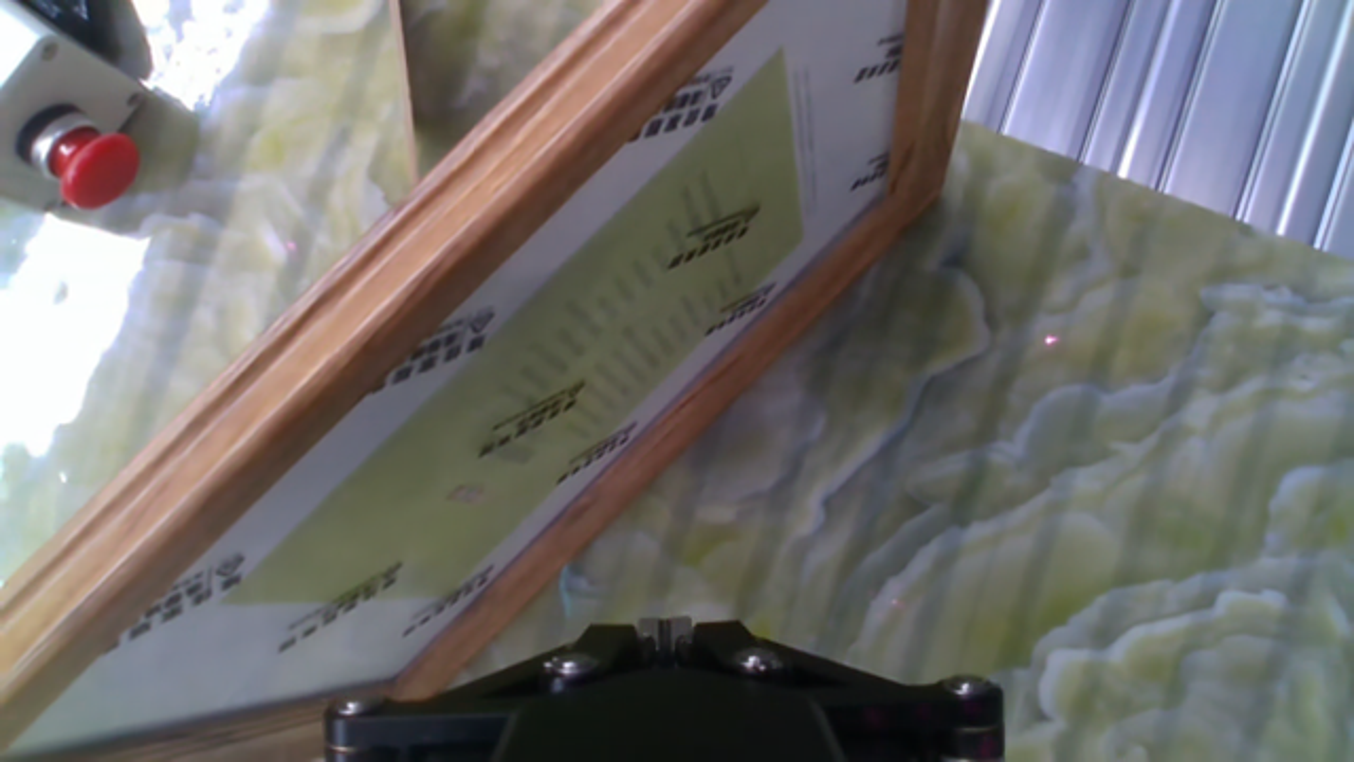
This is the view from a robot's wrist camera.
The tiny red button measures 3cm across.
From the board at (345, 517) to the tiny red button at (96, 159) it is 23cm.
